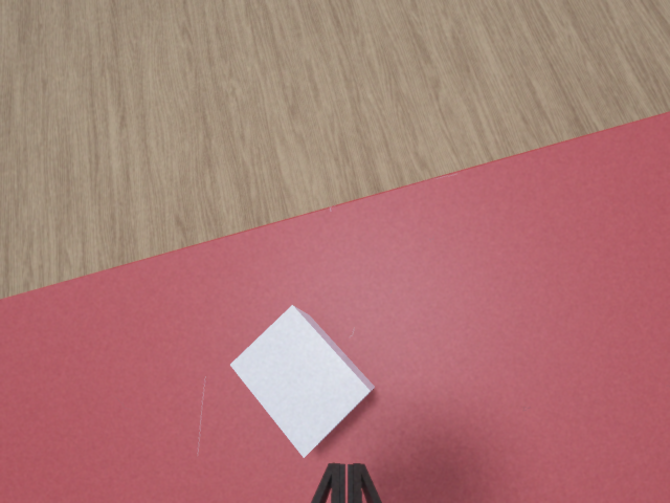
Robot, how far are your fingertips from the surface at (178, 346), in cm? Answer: about 18.4 cm
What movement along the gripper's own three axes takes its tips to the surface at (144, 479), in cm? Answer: left 12.7 cm, then down 9.7 cm, then forward 10.5 cm
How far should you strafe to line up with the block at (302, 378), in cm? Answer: left 2.3 cm
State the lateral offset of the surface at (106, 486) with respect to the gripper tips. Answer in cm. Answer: left 15.3 cm
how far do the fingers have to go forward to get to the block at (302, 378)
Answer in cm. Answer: about 8.1 cm
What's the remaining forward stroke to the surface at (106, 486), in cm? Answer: about 10.5 cm
